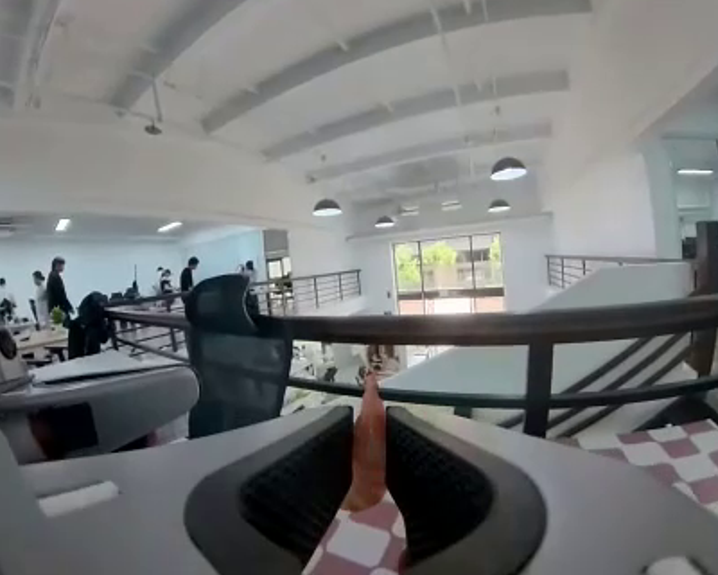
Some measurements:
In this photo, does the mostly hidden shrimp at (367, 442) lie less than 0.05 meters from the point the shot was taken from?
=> No.
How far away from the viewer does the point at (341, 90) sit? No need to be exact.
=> Approx. 3.3 meters.
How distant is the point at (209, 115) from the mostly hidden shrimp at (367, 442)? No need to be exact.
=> Approx. 4.9 meters.
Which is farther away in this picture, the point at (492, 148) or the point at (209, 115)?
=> The point at (492, 148).
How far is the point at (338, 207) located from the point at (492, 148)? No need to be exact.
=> Approx. 3.2 meters.
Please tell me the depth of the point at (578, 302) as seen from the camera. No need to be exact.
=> Approx. 1.6 meters.
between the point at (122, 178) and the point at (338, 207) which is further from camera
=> The point at (338, 207).
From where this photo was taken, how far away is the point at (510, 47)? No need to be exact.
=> Approx. 2.3 meters.
